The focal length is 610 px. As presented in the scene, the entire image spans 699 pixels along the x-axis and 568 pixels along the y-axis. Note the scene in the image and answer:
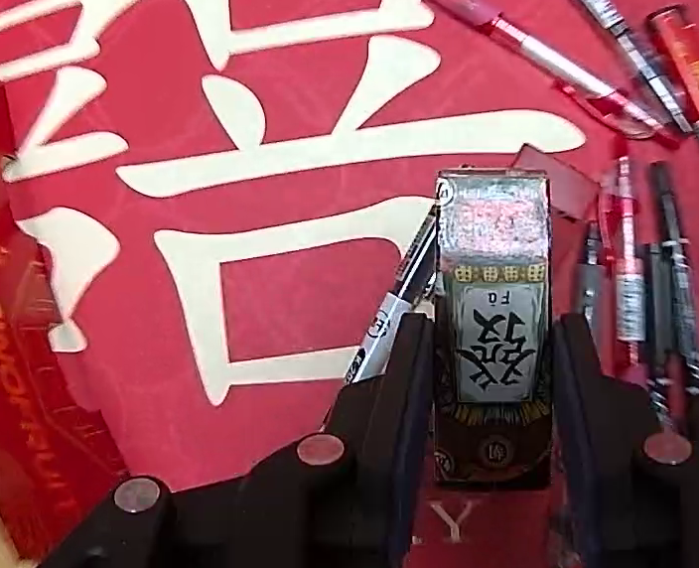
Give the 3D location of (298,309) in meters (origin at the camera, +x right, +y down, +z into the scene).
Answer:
(-0.019, 0.010, 0.227)

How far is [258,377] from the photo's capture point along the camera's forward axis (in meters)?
0.228

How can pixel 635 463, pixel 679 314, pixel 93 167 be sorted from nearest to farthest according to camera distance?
pixel 635 463 → pixel 679 314 → pixel 93 167

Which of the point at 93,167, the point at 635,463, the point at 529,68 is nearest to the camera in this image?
the point at 635,463

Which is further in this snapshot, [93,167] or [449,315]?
[93,167]

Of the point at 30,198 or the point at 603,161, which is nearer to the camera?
the point at 603,161

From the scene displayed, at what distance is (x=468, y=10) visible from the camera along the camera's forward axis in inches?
8.56

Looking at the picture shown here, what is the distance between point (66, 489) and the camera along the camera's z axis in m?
0.191

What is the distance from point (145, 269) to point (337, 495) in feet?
0.584

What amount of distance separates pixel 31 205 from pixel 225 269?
102 millimetres

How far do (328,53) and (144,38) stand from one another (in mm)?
87

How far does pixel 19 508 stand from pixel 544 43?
0.829 ft

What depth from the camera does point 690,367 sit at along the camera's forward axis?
0.196 metres

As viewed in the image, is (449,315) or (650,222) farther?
(650,222)

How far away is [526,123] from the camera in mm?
217

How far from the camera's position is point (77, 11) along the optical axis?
0.828 feet

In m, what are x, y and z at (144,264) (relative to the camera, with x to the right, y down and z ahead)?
(-0.083, -0.005, 0.238)

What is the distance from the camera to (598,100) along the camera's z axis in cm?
21.0

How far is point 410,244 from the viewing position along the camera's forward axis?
0.727 feet

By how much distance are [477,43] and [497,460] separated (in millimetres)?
166

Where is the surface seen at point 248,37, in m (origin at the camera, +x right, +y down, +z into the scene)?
(-0.045, -0.099, 0.237)

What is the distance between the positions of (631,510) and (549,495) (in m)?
0.150

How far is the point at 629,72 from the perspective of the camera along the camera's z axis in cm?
21.1
